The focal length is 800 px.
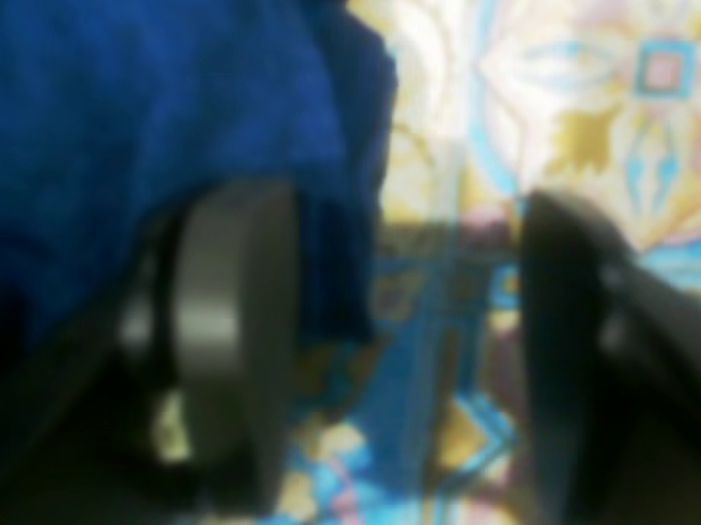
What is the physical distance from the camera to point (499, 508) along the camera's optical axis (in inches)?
7.59

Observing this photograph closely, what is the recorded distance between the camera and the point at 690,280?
0.594ft

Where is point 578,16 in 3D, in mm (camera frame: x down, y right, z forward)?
(-53, 50, 172)

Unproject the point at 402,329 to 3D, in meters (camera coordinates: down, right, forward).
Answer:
(0.016, 0.013, 0.186)

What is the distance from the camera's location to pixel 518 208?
180 mm

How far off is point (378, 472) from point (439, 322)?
4.0cm

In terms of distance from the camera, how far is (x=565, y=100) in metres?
0.175

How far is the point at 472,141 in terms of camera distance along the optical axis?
17.8 cm

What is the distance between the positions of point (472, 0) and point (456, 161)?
35 millimetres

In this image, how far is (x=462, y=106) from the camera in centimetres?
17.7

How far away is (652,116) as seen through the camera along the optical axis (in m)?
0.175

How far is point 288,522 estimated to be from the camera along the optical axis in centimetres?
19.7

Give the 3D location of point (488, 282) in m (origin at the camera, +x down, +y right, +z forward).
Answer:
(0.005, 0.032, 0.183)

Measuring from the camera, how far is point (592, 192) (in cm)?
17.8
